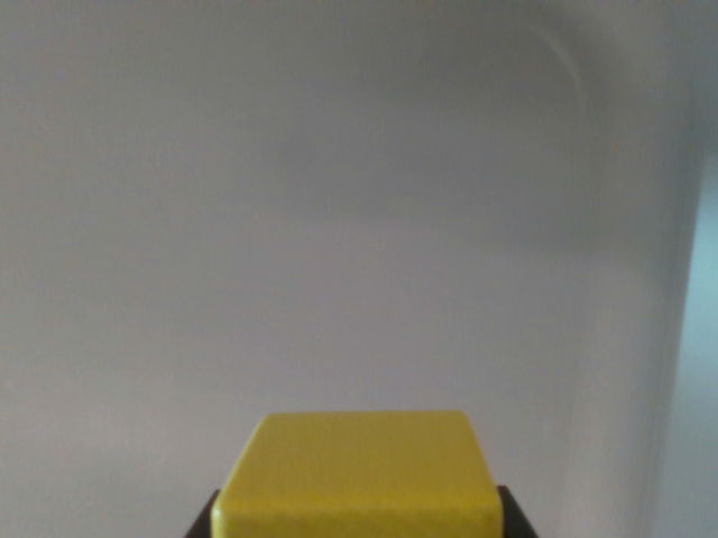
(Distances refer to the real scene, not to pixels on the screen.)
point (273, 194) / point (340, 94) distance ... 4.8 cm
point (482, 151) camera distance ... 27.1 cm
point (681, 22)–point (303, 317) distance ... 18.3 cm
